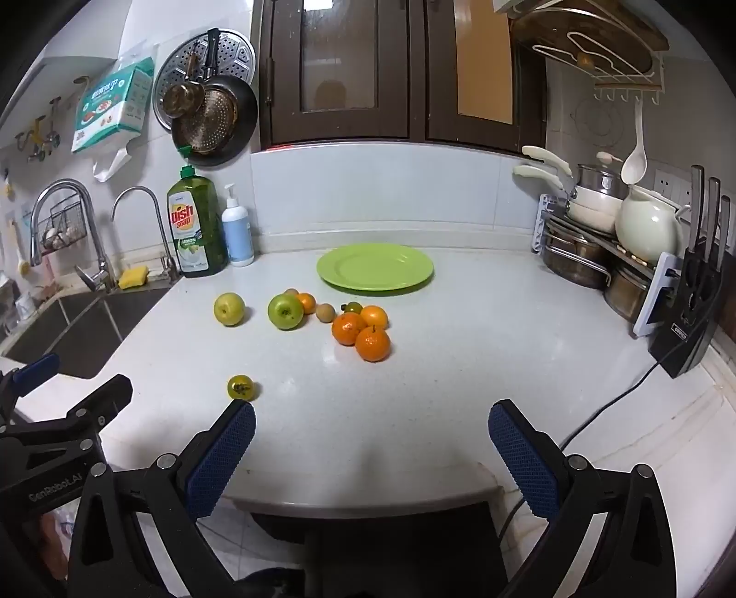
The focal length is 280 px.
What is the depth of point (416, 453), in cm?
23.4
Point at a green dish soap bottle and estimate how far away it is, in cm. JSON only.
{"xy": [195, 225], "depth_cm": 49.3}
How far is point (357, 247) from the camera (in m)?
0.618
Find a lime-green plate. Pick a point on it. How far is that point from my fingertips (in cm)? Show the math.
Where the fingertips would meet: pixel (374, 395), depth ≈ 12.9 cm
Lime-green plate: pixel (361, 267), depth ≈ 56.4 cm
Forward = object depth - fingertip depth = 56.4 - 12.9 = 43.5 cm
Right of the fingertips ≈ -2.2 cm
Down from the fingertips ≈ -13.7 cm
Total distance = sqrt(forward^2 + right^2 + down^2) = sqrt(43.5^2 + (-2.2)^2 + (-13.7)^2) = 45.7 cm
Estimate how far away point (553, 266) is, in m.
0.578
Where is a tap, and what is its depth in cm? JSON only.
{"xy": [169, 267], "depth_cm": 56.0}
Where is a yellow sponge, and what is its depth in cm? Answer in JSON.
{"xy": [134, 277], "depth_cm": 57.0}
